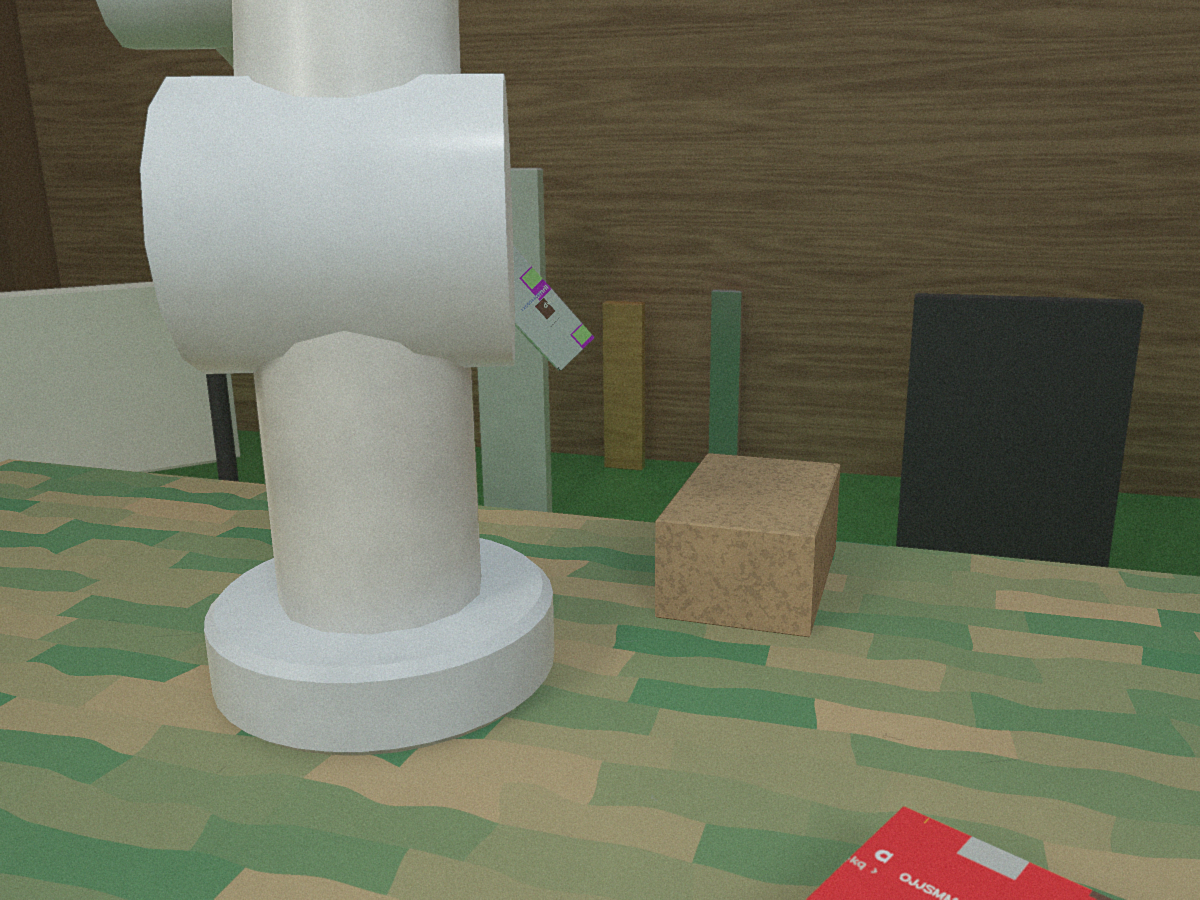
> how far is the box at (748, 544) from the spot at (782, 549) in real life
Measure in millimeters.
Roughly 15 mm.
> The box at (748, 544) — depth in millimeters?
448 mm from the camera.
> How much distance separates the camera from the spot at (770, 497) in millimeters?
The depth is 485 mm.
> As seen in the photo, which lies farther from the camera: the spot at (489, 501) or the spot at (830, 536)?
I'd go with the spot at (489, 501).
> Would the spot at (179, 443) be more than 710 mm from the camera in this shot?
yes
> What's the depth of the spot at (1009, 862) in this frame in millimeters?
271 mm.
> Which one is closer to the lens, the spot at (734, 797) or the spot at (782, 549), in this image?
That would be the spot at (734, 797).
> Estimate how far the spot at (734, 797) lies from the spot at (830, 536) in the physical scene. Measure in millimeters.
It's about 194 mm.
